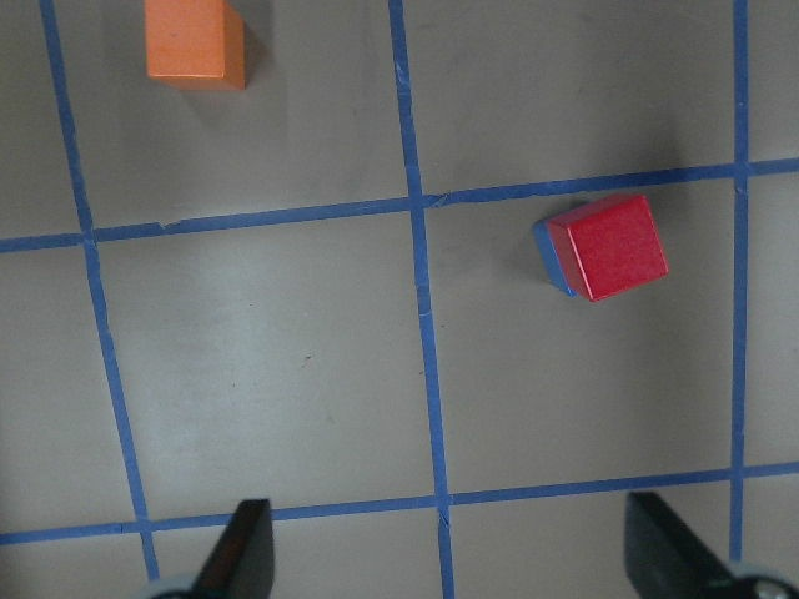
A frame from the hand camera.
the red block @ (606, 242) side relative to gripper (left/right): Right
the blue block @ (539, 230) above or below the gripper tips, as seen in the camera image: Above
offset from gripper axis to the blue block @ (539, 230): Right by 8.3cm, up by 8.2cm
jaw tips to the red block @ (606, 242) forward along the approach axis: 19.1cm
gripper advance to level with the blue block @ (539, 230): 25.8cm
